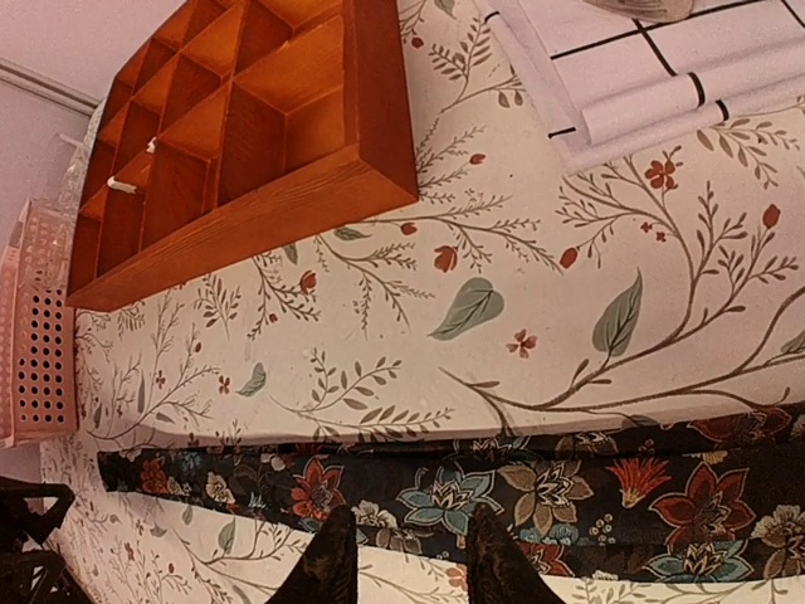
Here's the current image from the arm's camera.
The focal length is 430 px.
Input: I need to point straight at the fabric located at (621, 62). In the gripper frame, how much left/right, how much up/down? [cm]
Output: right 9.4 cm; up 11.6 cm
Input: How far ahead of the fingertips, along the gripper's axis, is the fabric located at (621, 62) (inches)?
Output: 4.6 in
